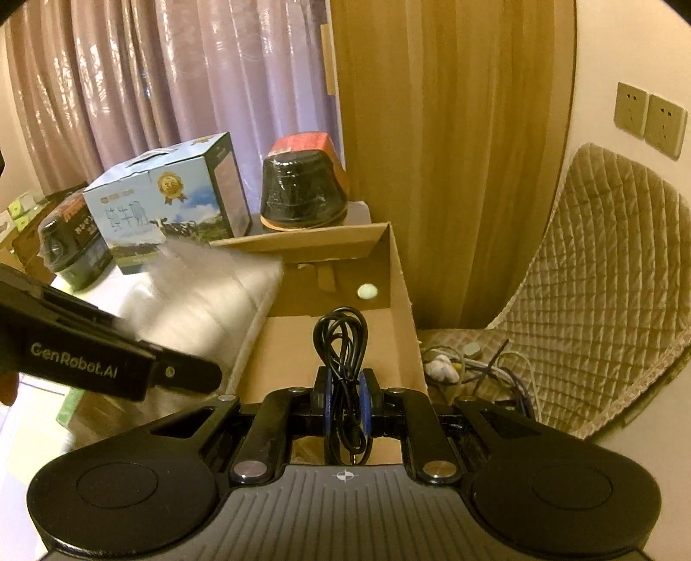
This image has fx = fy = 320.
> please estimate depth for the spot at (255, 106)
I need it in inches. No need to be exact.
45
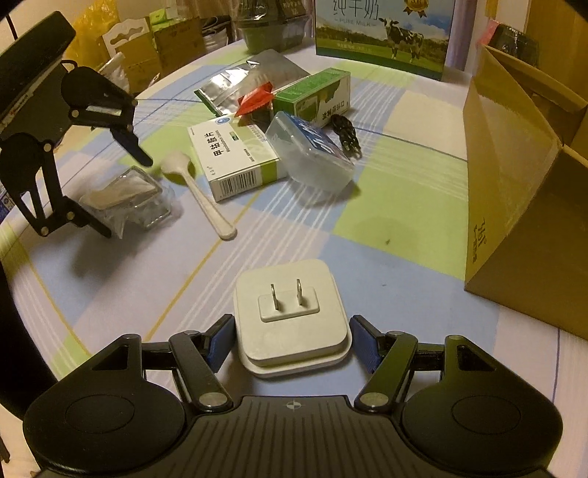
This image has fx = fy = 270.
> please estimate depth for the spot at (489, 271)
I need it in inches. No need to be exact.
6
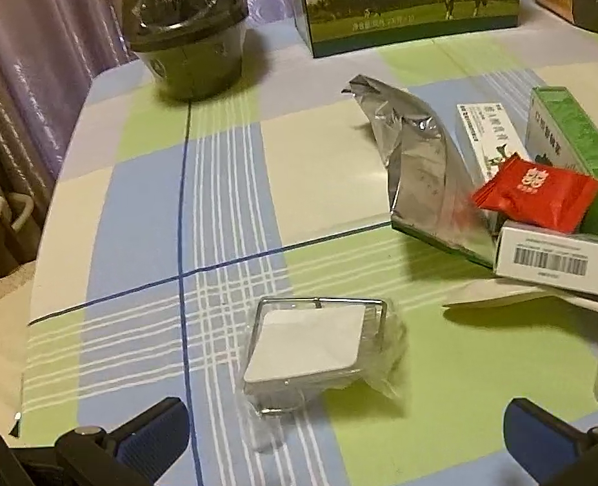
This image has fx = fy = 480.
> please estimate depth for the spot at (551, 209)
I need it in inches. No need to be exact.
10
